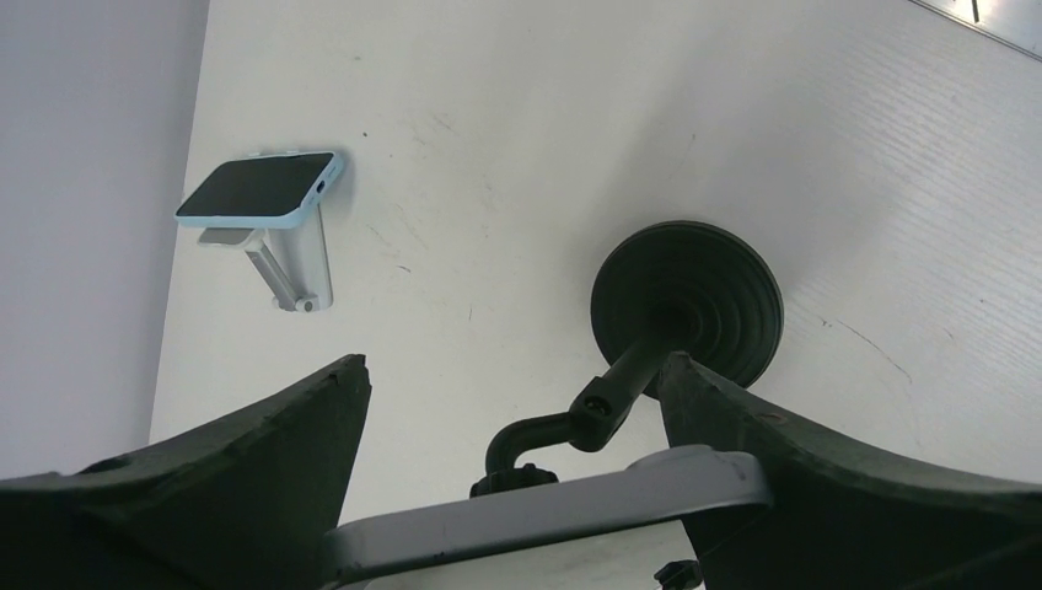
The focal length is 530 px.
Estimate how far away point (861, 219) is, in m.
0.27
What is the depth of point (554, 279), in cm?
36.1
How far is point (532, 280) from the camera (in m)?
0.37
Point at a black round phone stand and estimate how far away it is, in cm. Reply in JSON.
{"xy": [685, 271], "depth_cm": 30.7}
